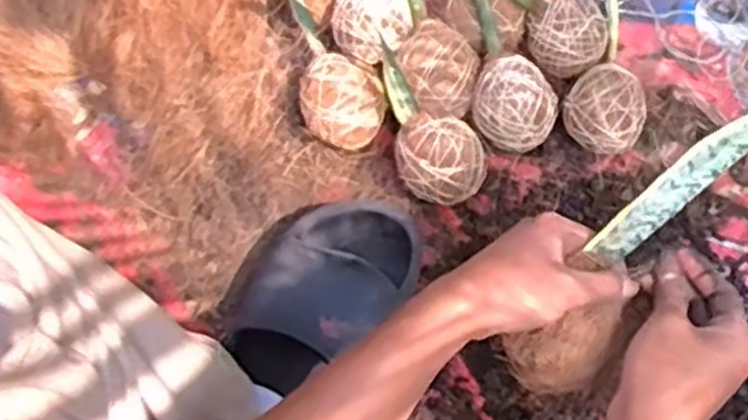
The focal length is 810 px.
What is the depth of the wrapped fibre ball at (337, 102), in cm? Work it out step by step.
Edge pixels: (341, 54), (341, 149)
Real size ≈ 8.0 cm
Size in pixels = 149 - 54 = 95 px
Depth = focal length * real size / size in pixels = 810 * 8.0 / 95 = 68.2 cm
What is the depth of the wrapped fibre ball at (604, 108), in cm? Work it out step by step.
Edge pixels: (605, 62), (605, 155)
Real size ≈ 7.7 cm
Size in pixels = 155 - 62 = 93 px
Depth = focal length * real size / size in pixels = 810 * 7.7 / 93 = 67.1 cm
